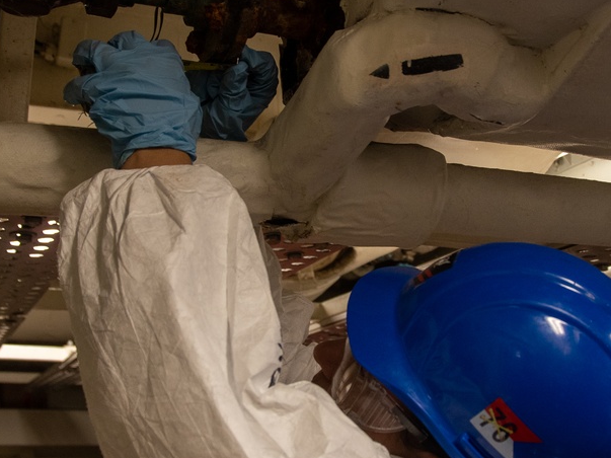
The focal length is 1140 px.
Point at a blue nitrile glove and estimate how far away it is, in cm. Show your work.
Location: (136, 94)
Edge pixels: (78, 45), (195, 145)
Span in pixels = sqrt((195 - 78)^2 + (145 - 45)^2) = 154 px
Physical span: about 12.6 cm
Depth = focal length * physical span / span in pixels = 1140 * 12.6 / 154 = 93.3 cm
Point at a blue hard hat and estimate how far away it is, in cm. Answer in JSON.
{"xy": [520, 374], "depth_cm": 90.9}
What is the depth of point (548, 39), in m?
0.95
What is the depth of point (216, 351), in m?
0.81
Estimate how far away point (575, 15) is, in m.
0.91
